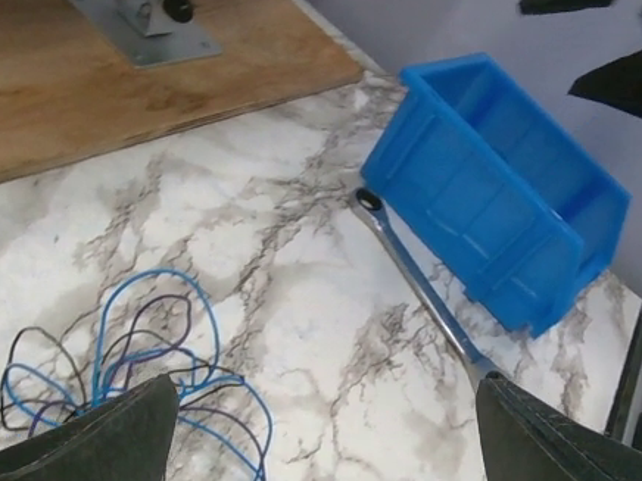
Check this for me: is the blue bin at pixel (x=508, y=202) narrower than 20 inches?
A: No
B: Yes
B: Yes

Identify the direction, left or right, in which the blue bin at pixel (x=508, y=202) must move to be horizontally centred in the picture.
A: left
B: right
A: left

